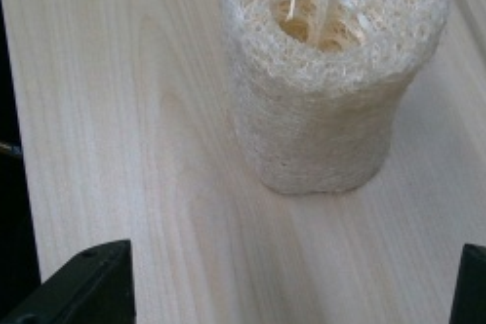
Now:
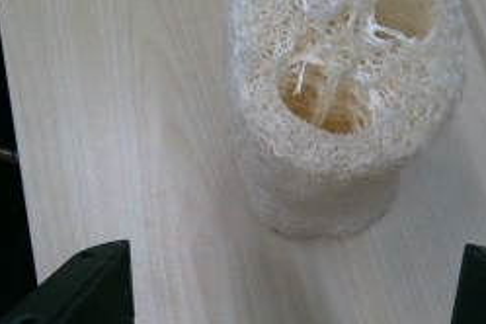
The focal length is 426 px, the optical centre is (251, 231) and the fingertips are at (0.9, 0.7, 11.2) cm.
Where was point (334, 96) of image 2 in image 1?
[324, 25]
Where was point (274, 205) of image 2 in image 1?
[269, 153]
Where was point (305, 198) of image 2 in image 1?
[299, 132]
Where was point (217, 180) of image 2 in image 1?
[214, 143]
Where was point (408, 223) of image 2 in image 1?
[402, 180]
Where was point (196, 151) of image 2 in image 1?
[193, 117]
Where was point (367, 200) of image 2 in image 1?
[360, 140]
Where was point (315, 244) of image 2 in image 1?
[311, 202]
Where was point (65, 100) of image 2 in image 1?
[66, 73]
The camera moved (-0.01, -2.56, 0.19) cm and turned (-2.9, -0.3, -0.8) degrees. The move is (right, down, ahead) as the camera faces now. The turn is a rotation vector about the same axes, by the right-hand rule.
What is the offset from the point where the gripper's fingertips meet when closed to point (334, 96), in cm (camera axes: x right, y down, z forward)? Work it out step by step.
Match in image 1: (324, 25)
Lens distortion: small
Corrected for the turn = (324, 25) rotated by (2.9, 0.3, 0.8) degrees = (331, -1)
Parallax in y = -1 − 96 = -97 px
Pixels from centre = -1 − 231 = -232 px
Depth = (focal length × move down − pixels from centre × move ahead) ÷ parallax = (426 × (-2.56) − (-232) × 0.19) ÷ (-97) = (-1090.56 − (-44.08)) ÷ (-97) = -1046.48 ÷ (-97) = 10.8 cm
Right of the camera = (x − centre x) × depth ÷ focal length = (334 − 251) × 10.8 ÷ 426 = 2.1 cm
Down from the camera = (y − centre y) × depth ÷ focal length = (96 − 231) × 10.8 ÷ 426 = -3.4 cm
Offset = (right, down, depth) − fingertips = (2.1, -3.4, 10.8) − (0.9, 0.7, 11.2) = (1.2, -4.1, -0.4) cm
If I closed now, would that point be between the fingertips? no
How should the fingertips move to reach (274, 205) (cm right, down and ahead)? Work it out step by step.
Match in image 1: (269, 153)
Lens distortion: small
Corrected for the turn = (269, 153) rotated by (2.9, 0.3, 0.8) degrees = (273, 131)
Parallax in y = 131 − 205 = -74 px
Pixels from centre = 131 − 231 = -100 px
Depth = (focal length × move down − pixels from centre × move ahead) ÷ parallax = (426 × (-2.56) − (-100) × 0.19) ÷ (-74) = (-1090.56 − (-19)) ÷ (-74) = -1071.56 ÷ (-74) = 14.5 cm
Right of the camera = (x − centre x) × depth ÷ focal length = (274 − 251) × 14.5 ÷ 426 = 0.8 cm
Down from the camera = (y − centre y) × depth ÷ focal length = (205 − 231) × 14.5 ÷ 426 = -0.9 cm
Offset = (right, down, depth) − fingertips = (0.8, -0.9, 14.5) − (0.9, 0.7, 11.2) = (-0.1, -1.6, 3.3) cm
If I closed now, would that point be between the fingertips? no
